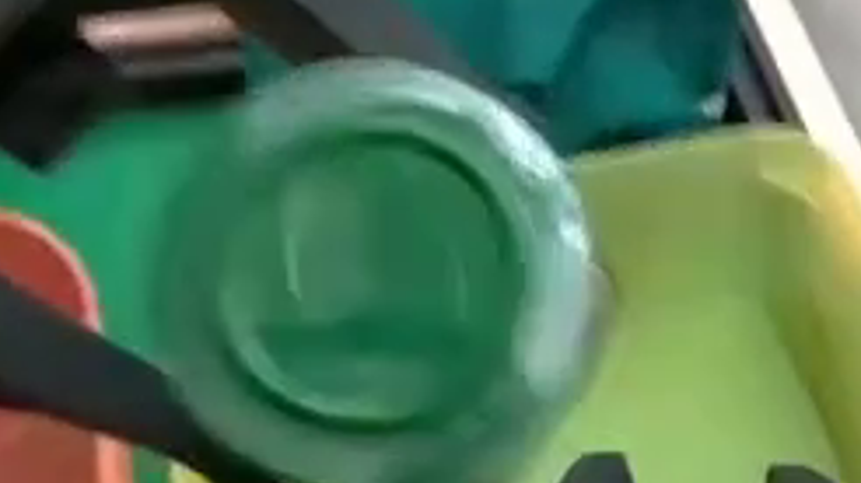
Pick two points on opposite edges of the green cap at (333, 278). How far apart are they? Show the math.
Physical span ≈ 4.2 cm
Opposite edges: (166, 278), (593, 278)
Span in pixels = 593 − 166 = 427 px
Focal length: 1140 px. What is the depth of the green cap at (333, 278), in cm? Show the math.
Depth = focal length × physical span ÷ span in pixels = 1140 × 4.2 ÷ 427 = 11.2 cm
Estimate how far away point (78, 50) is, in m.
0.181
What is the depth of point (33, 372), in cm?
13.1
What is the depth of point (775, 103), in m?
0.416
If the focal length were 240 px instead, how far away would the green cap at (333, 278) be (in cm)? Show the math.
Depth = focal length × physical span ÷ span in pixels = 240 × 4.2 ÷ 427 = 2.4 cm
